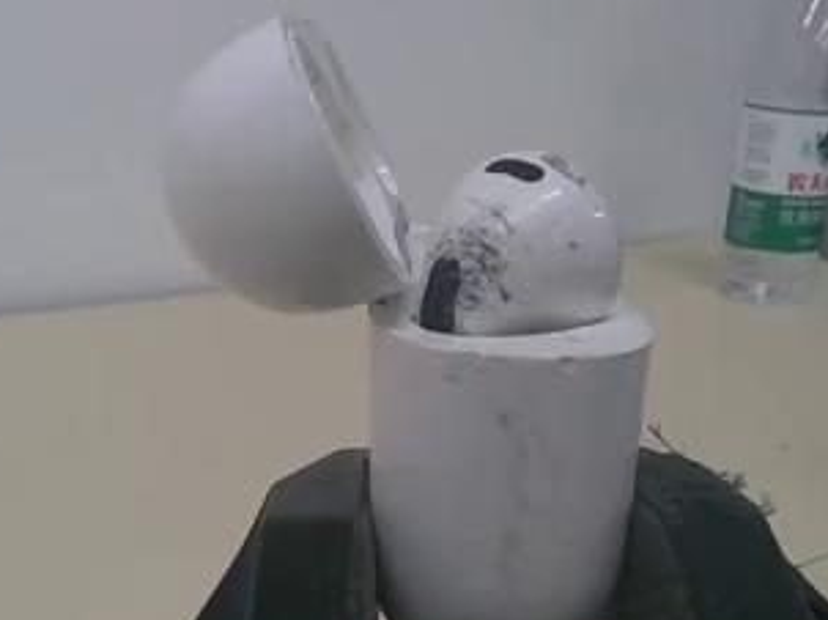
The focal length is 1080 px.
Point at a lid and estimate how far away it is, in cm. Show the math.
Location: (283, 207)
Edge pixels: (216, 53), (332, 308)
Size in pixels = √((332 - 216)² + (308 - 53)²) = 280 px
True size ≈ 1.9 cm
Distance = focal length · true size / size in pixels = 1080 · 1.9 / 280 = 7.3 cm
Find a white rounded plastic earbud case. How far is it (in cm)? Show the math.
Location: (511, 349)
Edge pixels: (282, 16), (602, 610)
Size in pixels = √((602 - 282)² + (610 - 16)²) = 675 px
True size ≈ 4.8 cm
Distance = focal length · true size / size in pixels = 1080 · 4.8 / 675 = 7.7 cm
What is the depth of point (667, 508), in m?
0.078
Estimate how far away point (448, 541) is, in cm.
7.7
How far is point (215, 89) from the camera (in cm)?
7.0
